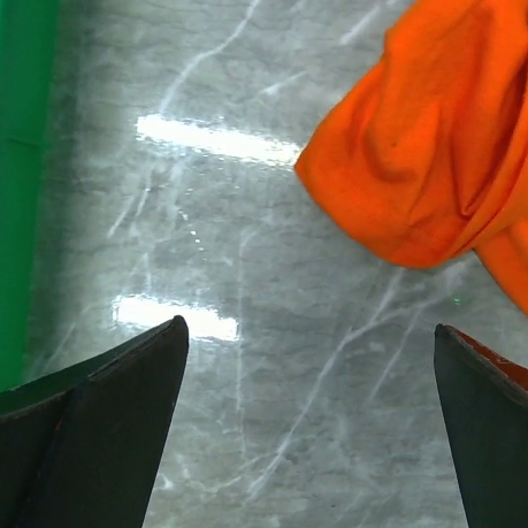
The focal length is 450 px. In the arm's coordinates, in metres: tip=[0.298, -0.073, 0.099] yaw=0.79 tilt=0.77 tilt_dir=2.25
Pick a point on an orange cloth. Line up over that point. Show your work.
Orange cloth: at (521, 131)
Where the gripper would land: (299, 292)
Offset right in the picture ≈ 0.092 m
Offset up in the picture ≈ 0.076 m
Picture right, in the arm's axes = (cos(yaw), sin(yaw)) = (cos(0.79), sin(0.79)) = (0.704, 0.710)
Picture up, in the arm's axes = (-sin(yaw), cos(yaw)) = (-0.710, 0.704)
Move = offset right · picture right + offset up · picture up = 0.092 · (0.704, 0.710) + 0.076 · (-0.710, 0.704) = (0.011, 0.119) m
New position = tip + move = (0.298, -0.073) + (0.011, 0.119) = (0.309, 0.046) m
Distance to move = √(0.011² + 0.119²) = 0.120 m
Lined up before the move (within 0.02 m)? 0.120 ≥ 0.02, so no
